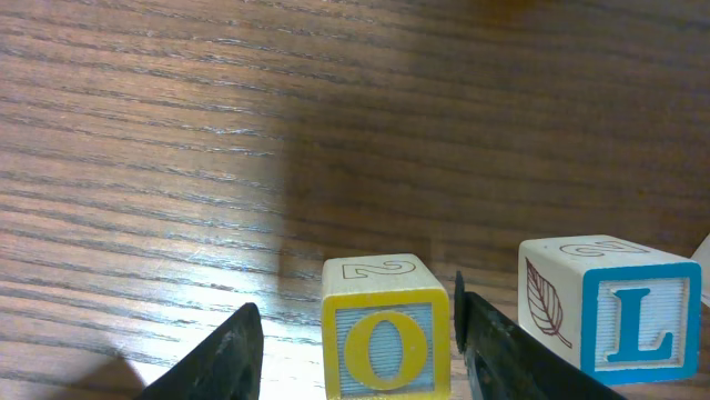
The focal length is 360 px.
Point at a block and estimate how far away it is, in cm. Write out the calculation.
Position in the image: (385, 298)
Edge pixels: (322, 326), (448, 326)
Apparent size = 448 - 322 = 126 px
Actual size: about 2.9 cm
Depth = focal length * actual size / apparent size = 360 * 2.9 / 126 = 8.3 cm
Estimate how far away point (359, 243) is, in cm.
11.1
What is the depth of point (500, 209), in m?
0.113
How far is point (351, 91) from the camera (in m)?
0.106
